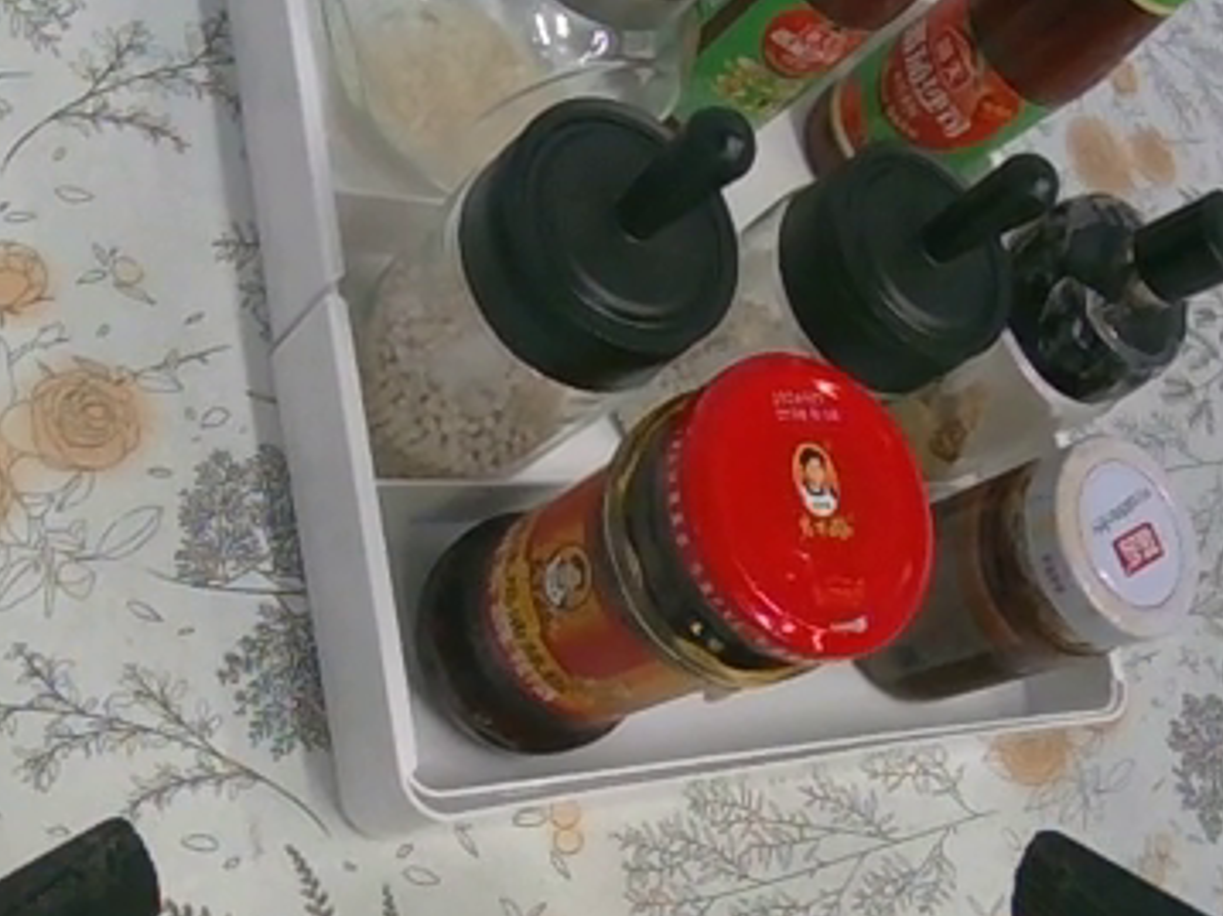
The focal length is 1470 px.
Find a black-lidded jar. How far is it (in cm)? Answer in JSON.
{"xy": [565, 278], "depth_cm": 31.6}
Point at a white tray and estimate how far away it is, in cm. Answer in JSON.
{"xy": [384, 716], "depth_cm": 35.3}
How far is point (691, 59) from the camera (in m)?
0.418
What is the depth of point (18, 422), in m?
0.359
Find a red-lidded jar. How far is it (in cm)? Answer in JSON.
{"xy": [715, 569], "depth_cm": 28.8}
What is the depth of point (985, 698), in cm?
51.3
